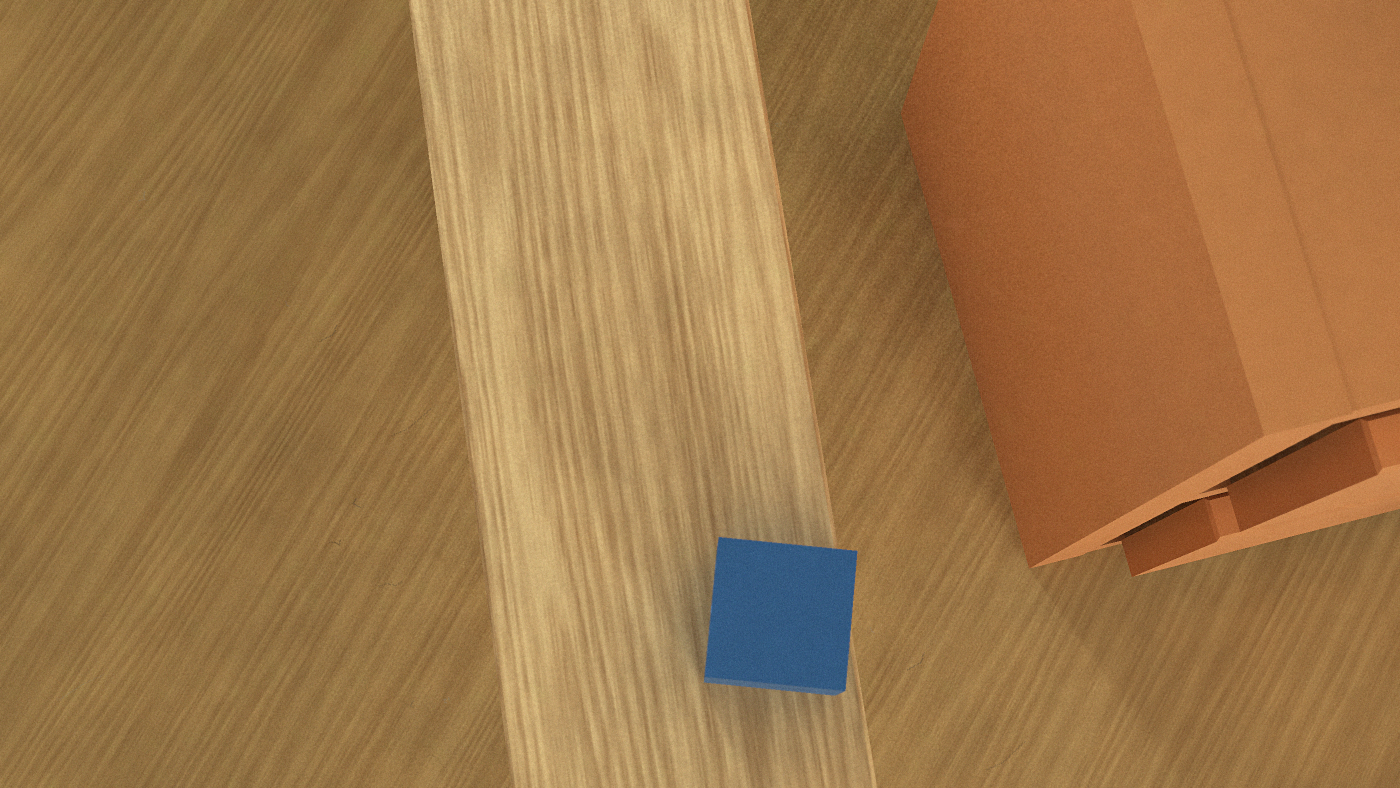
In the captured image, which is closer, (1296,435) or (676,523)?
(1296,435)

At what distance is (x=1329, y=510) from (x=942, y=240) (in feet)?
0.578

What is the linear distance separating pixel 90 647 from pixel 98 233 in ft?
0.452

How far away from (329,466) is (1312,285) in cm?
36.0

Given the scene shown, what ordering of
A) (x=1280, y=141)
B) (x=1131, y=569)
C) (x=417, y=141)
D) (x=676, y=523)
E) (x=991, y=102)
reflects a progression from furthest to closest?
1. (x=417, y=141)
2. (x=1131, y=569)
3. (x=991, y=102)
4. (x=676, y=523)
5. (x=1280, y=141)

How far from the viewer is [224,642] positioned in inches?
25.40

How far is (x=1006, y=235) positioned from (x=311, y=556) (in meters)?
0.249

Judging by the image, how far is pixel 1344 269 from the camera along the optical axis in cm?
39.3

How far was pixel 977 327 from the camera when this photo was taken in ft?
2.095

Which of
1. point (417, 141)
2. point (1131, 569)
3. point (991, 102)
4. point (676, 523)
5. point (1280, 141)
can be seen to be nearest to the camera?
point (1280, 141)

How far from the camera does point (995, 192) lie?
56.6cm

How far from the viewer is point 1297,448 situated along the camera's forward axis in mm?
456

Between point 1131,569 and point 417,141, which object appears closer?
point 1131,569

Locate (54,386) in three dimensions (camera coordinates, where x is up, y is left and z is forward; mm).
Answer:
(2, 213, 660)

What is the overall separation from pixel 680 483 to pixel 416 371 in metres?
0.225

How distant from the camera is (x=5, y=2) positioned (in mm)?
684

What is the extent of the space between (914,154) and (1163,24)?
0.892ft

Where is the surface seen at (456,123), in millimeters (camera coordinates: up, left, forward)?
(64, 58, 473)

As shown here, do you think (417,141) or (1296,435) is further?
(417,141)

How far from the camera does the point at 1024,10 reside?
48.6 centimetres

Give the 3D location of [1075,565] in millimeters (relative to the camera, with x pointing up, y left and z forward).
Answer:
(-56, -122, 652)

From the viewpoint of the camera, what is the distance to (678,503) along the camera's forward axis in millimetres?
457

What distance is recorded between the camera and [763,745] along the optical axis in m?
0.447
